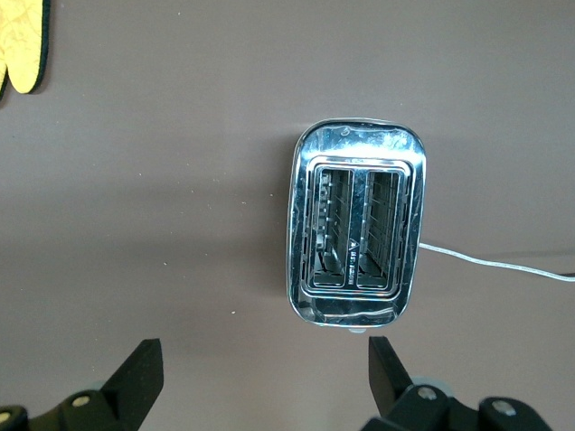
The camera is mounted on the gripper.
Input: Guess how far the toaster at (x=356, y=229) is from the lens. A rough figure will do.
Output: 43 centimeters.
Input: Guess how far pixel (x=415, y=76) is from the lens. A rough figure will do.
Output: 54 centimeters.
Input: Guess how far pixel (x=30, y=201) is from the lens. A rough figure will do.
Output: 58 centimeters.
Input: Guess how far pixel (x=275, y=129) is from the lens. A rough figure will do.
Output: 56 centimeters.
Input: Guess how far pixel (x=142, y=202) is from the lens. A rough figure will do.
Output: 58 centimeters.
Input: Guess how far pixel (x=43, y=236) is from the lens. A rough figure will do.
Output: 59 centimeters.
